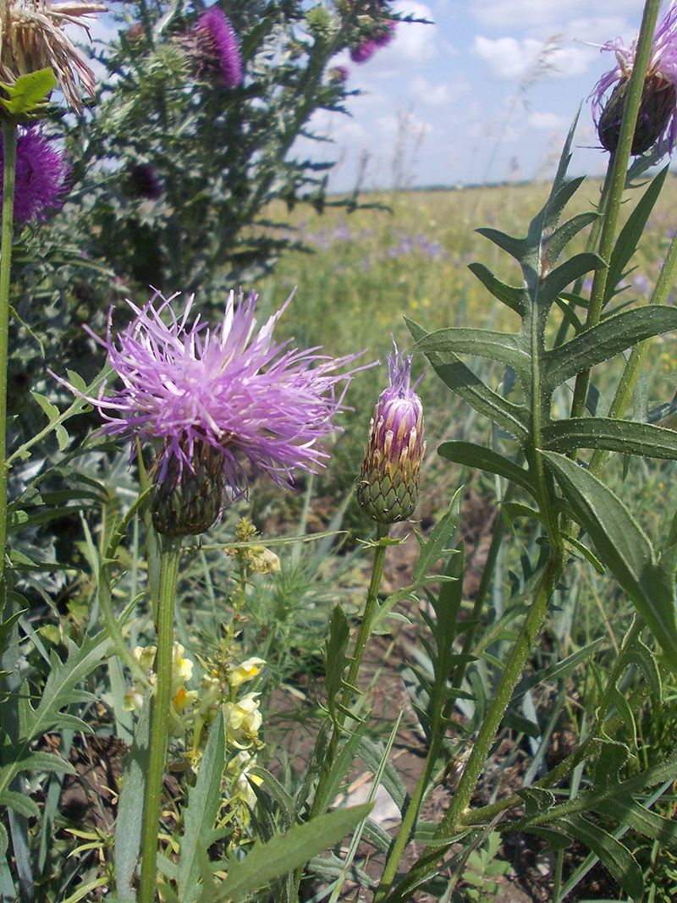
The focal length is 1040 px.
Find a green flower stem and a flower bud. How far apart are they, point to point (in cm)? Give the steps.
Green flower stem: at (353, 673), depth ≈ 21.9 cm
Flower bud: at (393, 448), depth ≈ 22.5 cm
Gap across the image ≈ 4.8 cm
Depth gap = 22.5 - 21.9 = 0.6 cm
Total distance = √(gap across the image² + depth gap²) = √(4.8² + 0.6²) = 4.8 cm
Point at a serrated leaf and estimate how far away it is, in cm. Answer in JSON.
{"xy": [133, 806], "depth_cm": 21.0}
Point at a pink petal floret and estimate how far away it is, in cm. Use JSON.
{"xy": [221, 389], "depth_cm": 20.0}
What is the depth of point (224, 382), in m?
0.201
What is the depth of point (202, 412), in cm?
19.5
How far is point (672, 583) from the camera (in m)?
0.175
